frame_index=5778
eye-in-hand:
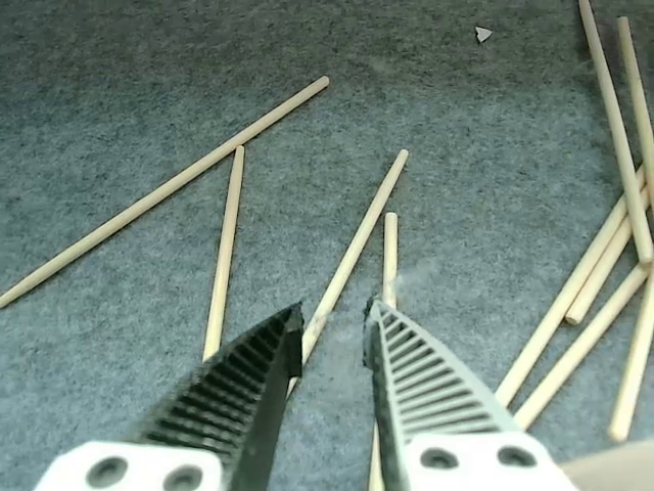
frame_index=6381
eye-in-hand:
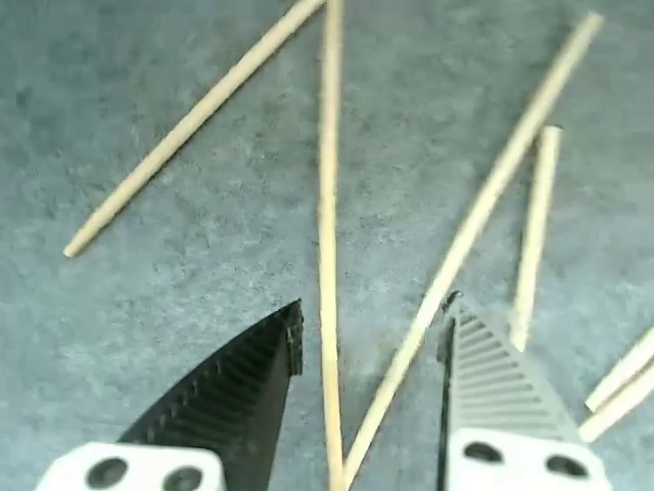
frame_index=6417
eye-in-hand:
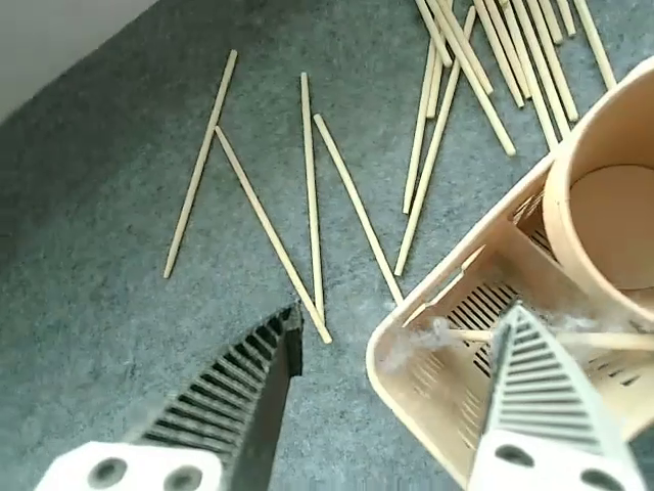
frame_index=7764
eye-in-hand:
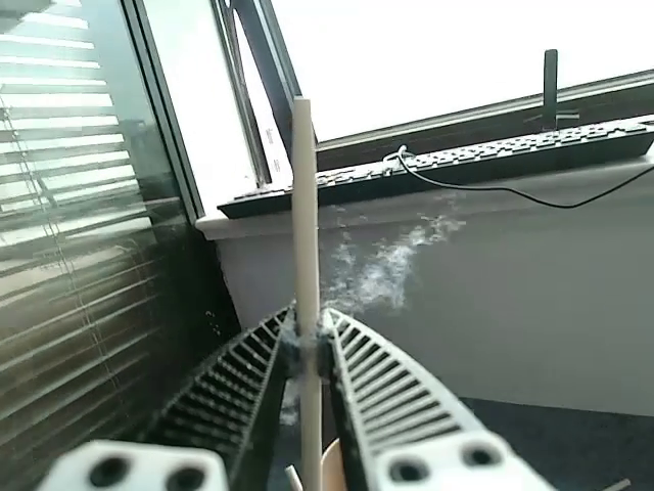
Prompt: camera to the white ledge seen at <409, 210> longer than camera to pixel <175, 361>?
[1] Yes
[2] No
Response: 2

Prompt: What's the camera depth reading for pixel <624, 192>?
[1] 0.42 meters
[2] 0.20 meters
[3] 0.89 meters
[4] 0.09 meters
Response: 1

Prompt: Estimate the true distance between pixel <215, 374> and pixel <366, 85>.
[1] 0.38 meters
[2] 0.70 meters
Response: 2

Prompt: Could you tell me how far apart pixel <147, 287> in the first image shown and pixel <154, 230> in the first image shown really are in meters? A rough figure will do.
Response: 0.03 meters

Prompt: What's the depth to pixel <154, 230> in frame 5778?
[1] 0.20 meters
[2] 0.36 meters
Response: 1

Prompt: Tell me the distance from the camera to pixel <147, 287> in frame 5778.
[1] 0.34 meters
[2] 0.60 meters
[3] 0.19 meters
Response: 3

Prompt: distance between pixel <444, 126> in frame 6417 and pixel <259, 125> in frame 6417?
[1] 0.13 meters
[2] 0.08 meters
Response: 1

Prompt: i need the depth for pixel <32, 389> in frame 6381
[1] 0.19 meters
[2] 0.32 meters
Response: 1

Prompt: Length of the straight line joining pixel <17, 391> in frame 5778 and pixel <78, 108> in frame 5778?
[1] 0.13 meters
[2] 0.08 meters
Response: 1

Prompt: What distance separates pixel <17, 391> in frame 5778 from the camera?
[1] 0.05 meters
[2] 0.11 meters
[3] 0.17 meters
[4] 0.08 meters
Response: 3

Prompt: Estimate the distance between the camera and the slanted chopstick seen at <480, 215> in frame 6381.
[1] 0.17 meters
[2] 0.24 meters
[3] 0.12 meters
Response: 1

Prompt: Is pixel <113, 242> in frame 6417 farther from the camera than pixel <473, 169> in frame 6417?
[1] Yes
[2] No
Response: 1

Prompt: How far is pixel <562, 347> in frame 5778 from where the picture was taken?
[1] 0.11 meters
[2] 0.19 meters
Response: 2

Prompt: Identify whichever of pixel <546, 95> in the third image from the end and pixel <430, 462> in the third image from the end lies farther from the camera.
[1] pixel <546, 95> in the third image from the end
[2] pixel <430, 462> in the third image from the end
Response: 2

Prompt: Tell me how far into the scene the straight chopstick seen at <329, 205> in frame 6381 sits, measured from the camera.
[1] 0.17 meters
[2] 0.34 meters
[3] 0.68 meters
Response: 1

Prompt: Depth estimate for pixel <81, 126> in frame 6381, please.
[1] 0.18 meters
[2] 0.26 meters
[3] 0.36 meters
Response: 1

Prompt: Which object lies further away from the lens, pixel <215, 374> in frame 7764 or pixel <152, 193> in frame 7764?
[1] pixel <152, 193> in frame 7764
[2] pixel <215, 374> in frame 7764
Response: 1

